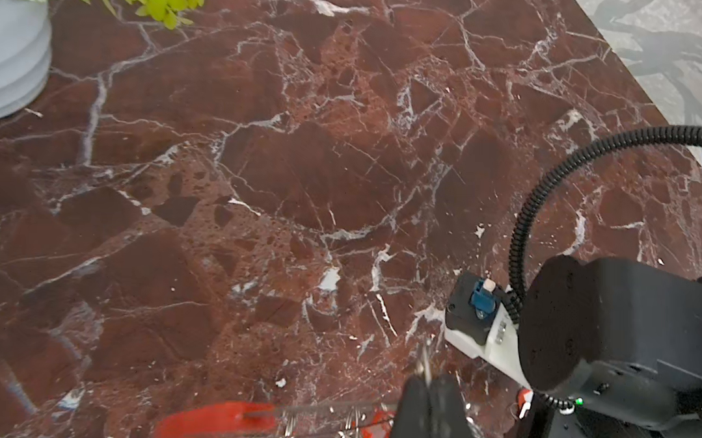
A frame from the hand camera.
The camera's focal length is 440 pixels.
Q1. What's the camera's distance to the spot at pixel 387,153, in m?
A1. 0.441

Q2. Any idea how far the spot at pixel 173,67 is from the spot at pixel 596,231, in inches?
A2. 18.4

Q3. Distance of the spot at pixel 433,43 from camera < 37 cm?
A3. Nope.

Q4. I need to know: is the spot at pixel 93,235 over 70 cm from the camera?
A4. Nope.

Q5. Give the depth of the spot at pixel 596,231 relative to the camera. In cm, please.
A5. 47.0

